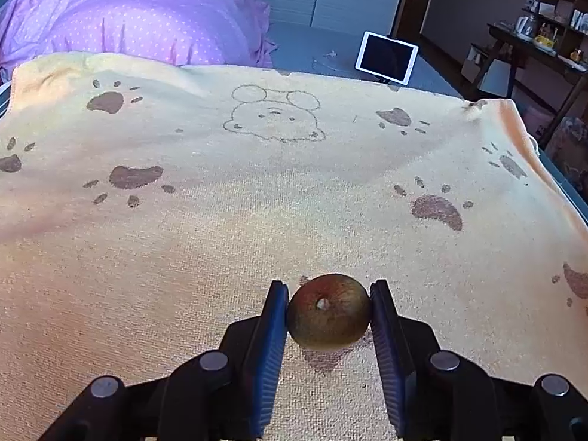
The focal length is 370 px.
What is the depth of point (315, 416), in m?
0.158
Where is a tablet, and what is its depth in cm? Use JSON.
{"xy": [386, 57], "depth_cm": 140.2}
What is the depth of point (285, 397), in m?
0.163
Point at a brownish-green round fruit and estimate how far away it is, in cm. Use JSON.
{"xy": [330, 318], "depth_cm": 11.1}
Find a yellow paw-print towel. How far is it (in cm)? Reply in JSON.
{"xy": [213, 221], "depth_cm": 22.9}
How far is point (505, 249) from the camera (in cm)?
28.1
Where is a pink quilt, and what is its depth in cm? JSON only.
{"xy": [135, 0], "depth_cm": 77.6}
